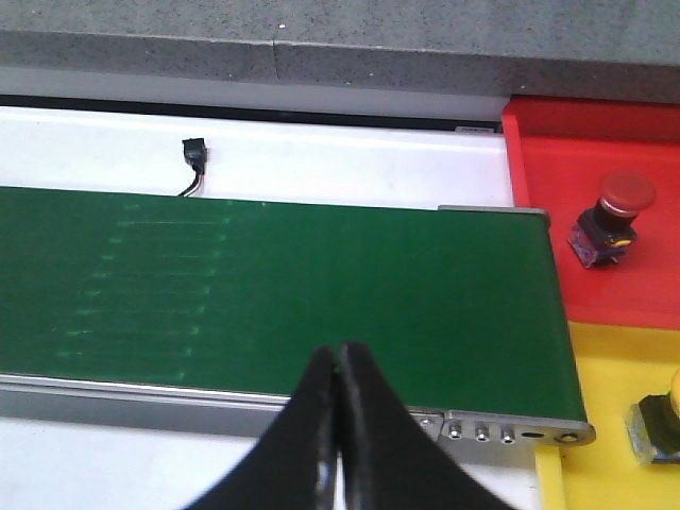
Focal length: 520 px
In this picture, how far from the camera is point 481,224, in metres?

0.369

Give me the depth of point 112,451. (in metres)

0.347

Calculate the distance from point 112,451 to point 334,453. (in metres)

0.323

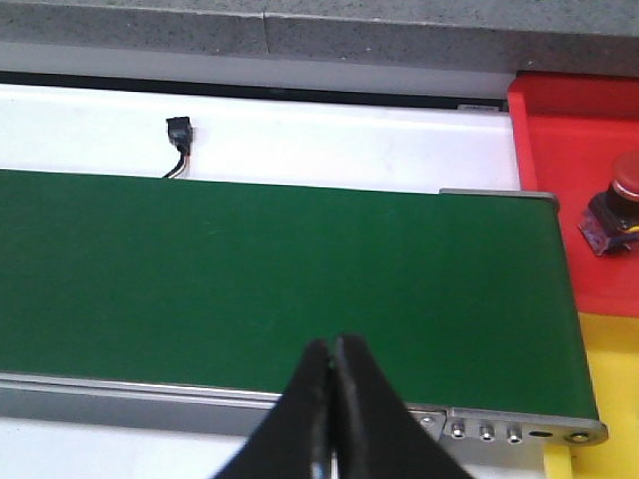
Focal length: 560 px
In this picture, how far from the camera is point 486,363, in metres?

0.303

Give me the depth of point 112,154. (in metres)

0.511

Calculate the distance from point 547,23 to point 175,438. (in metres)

0.418

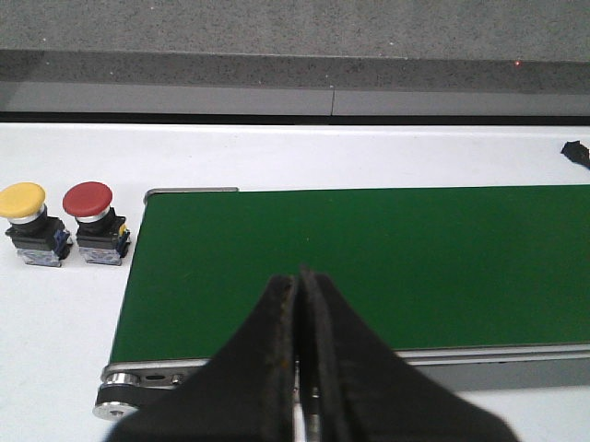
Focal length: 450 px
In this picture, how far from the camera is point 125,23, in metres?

0.541

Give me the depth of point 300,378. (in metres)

0.110

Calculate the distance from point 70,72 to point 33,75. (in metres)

0.043

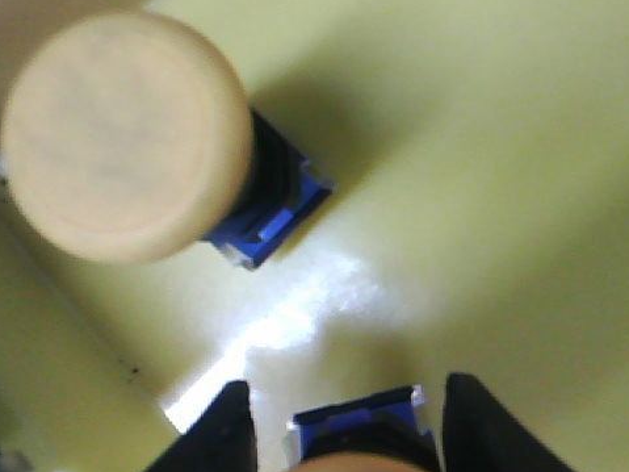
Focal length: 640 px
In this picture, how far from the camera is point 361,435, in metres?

0.101

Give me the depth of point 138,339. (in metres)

0.178

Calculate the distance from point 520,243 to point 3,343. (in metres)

0.127

